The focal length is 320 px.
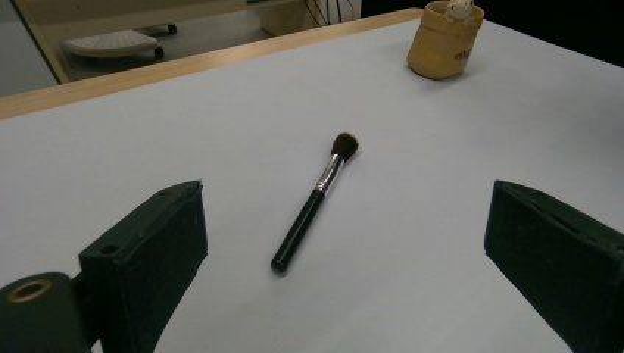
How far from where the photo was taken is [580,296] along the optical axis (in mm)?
64

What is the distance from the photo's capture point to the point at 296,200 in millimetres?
264

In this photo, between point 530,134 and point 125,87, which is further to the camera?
point 125,87

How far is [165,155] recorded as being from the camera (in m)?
0.297

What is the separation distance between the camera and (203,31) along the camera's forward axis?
6.652 feet

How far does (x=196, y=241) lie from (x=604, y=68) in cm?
63.2

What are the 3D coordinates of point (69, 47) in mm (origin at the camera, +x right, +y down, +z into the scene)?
(-1210, -643, 1579)

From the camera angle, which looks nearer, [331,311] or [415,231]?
[331,311]

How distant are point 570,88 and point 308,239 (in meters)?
0.429

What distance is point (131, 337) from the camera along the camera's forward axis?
62mm

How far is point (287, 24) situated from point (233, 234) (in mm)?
1874

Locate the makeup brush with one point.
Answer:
[317, 200]

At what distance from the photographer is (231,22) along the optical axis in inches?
84.96

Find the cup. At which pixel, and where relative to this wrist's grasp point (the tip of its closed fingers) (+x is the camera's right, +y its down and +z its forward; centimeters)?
(445, 41), offset (15.4, -17.4, 27.8)

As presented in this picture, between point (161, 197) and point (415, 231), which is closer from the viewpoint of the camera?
point (161, 197)

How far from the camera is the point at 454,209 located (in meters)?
0.264

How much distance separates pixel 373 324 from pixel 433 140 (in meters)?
0.207

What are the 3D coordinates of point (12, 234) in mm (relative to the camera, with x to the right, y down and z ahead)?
(-216, 42, 229)

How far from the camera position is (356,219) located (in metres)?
0.252
